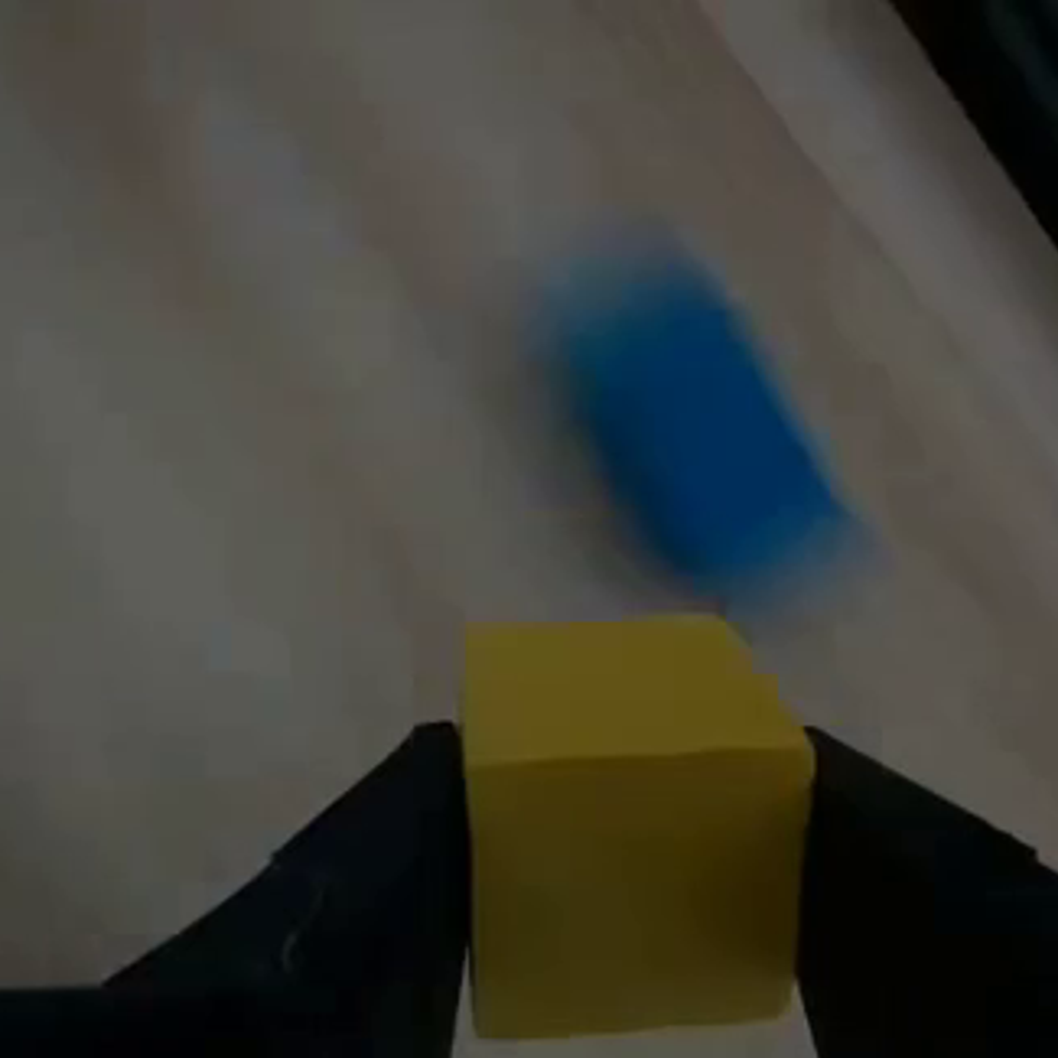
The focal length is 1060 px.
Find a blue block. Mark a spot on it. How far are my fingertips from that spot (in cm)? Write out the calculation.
Where the fingertips would meet: pixel (629, 768), depth ≈ 10.9 cm
Blue block: pixel (717, 480), depth ≈ 18.2 cm
Ahead = object depth − fingertip depth = 18.2 − 10.9 = 7.3 cm
Right of the fingertips ≈ 2.2 cm
Down from the fingertips ≈ -3.7 cm
Total distance = √(ahead² + right² + down²) = √(7.3² + 2.2² + (-3.7)²) = 8.5 cm
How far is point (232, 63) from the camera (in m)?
0.20
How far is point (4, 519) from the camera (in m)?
0.19
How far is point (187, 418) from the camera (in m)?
0.20
